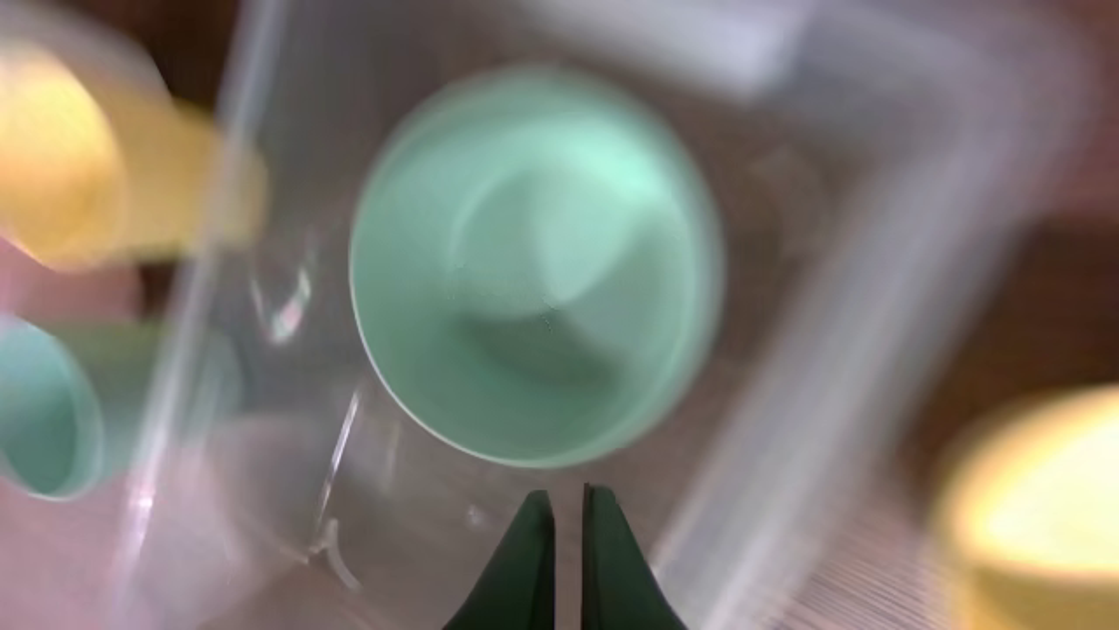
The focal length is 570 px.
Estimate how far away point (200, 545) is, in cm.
33.4
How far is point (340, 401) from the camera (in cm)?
28.9
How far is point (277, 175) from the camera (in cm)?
28.7
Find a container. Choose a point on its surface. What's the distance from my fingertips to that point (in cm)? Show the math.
Where the fingertips would meet: at (553, 521), depth ≈ 9.5 cm
Container: at (876, 137), depth ≈ 19.9 cm
Ahead = object depth - fingertip depth = 19.9 - 9.5 = 10.4 cm
Right of the fingertips ≈ 11.4 cm
Down from the fingertips ≈ -9.7 cm
Total distance = sqrt(ahead^2 + right^2 + down^2) = sqrt(10.4^2 + 11.4^2 + (-9.7)^2) = 18.2 cm
